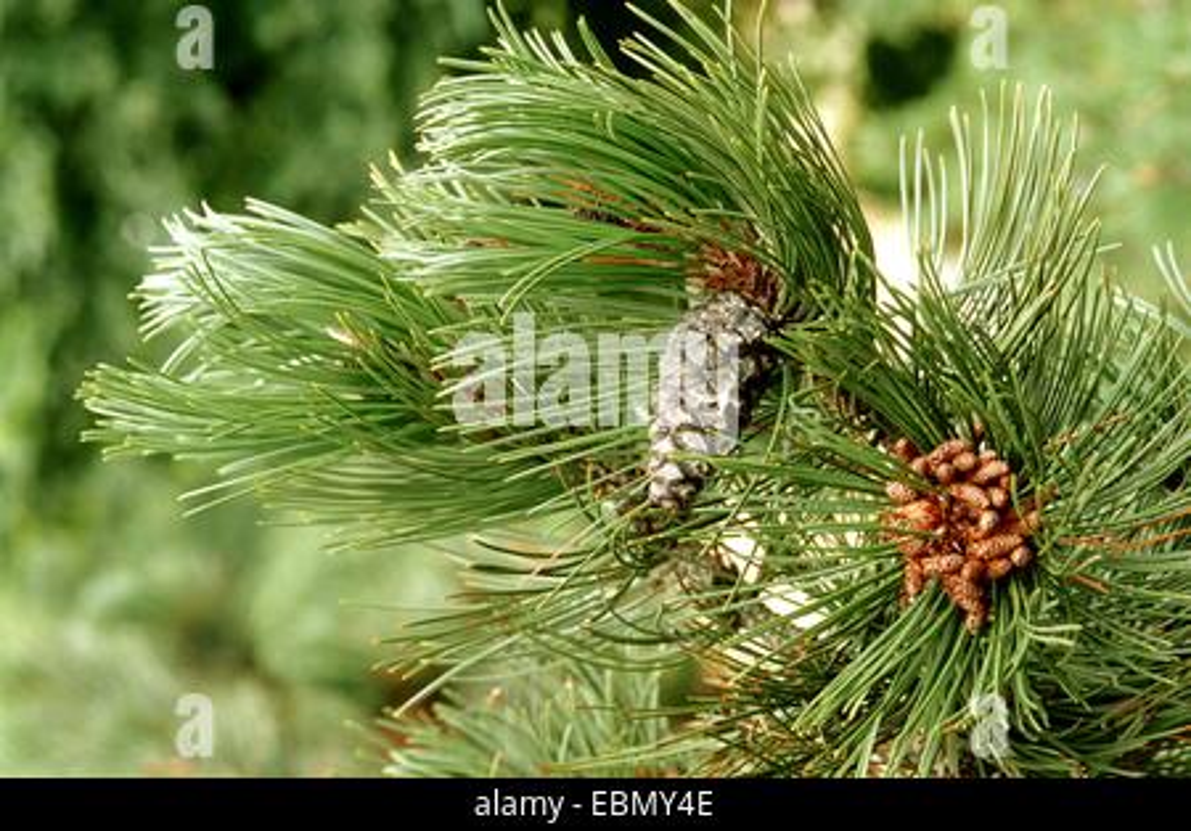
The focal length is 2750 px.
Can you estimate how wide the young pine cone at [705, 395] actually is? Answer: 1.0 inches
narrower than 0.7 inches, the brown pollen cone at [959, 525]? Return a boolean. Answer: false
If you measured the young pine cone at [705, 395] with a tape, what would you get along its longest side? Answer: 2.4 inches
